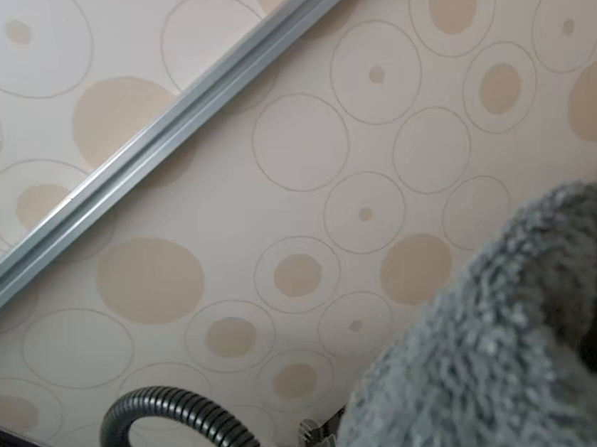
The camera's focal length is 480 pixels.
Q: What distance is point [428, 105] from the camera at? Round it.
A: 0.56 meters
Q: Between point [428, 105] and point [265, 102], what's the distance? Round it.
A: 0.18 meters
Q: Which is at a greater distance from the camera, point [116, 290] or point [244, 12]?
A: Point [116, 290]
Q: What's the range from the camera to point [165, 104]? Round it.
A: 0.54 meters
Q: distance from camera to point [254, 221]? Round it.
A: 0.59 meters
